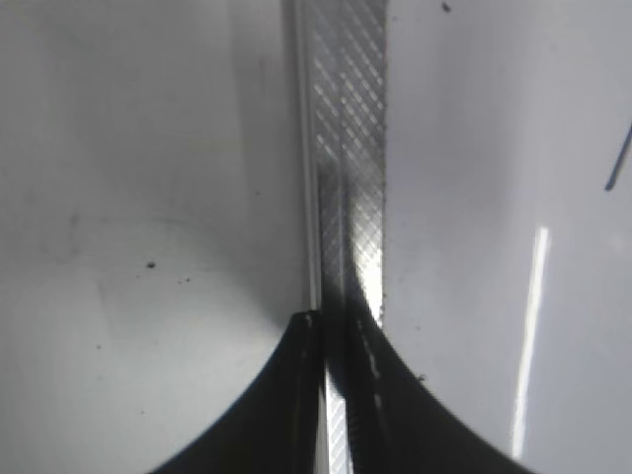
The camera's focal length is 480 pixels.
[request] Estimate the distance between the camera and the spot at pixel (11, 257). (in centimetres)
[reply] 10.9 cm.
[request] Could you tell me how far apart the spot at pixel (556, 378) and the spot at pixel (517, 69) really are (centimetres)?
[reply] 9.1 cm.
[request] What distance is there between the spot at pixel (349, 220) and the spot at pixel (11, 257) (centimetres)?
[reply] 7.6 cm.
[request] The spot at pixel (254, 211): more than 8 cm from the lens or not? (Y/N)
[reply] Y.
